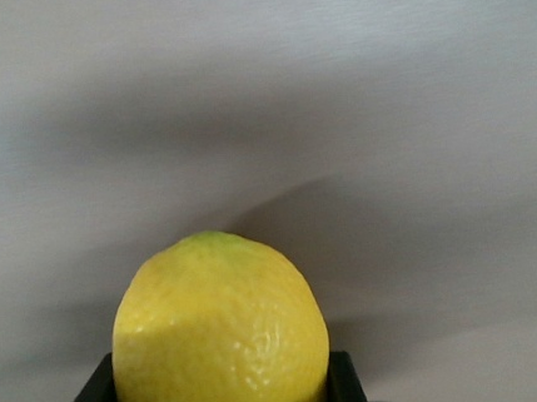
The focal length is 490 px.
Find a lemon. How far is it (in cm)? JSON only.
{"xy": [222, 338], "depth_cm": 12.7}
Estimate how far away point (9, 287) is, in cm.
17.5
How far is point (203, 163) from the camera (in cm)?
16.0
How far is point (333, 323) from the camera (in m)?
0.17
